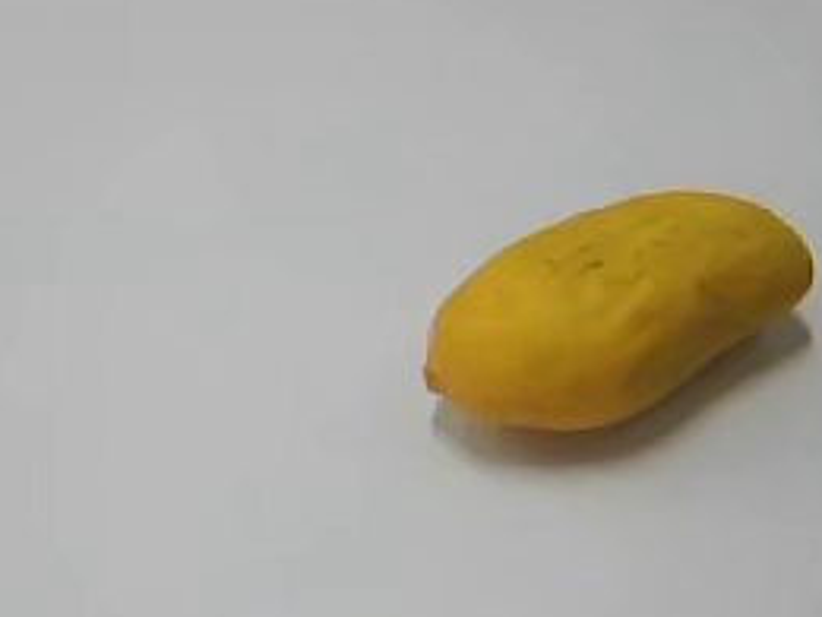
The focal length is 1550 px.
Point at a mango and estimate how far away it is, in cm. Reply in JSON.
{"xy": [621, 311], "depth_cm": 43.8}
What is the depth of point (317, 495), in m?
0.462
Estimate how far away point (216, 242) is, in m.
0.543
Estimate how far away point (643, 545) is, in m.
0.441
